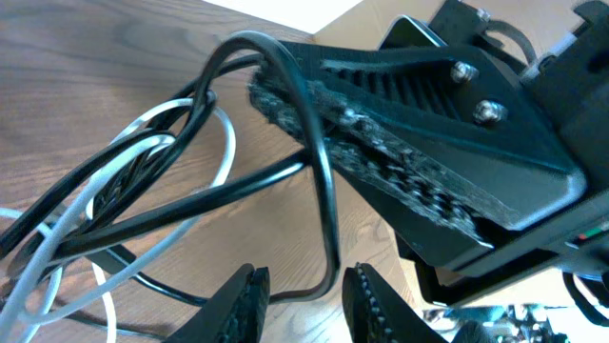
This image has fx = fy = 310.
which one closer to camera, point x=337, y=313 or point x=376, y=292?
point x=376, y=292
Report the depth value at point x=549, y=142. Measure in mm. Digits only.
68
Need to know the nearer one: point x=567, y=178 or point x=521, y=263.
point x=567, y=178
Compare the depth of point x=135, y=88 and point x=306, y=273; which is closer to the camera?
point x=135, y=88
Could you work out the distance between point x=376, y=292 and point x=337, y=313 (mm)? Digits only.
546
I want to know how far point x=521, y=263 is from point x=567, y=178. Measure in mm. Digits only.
35
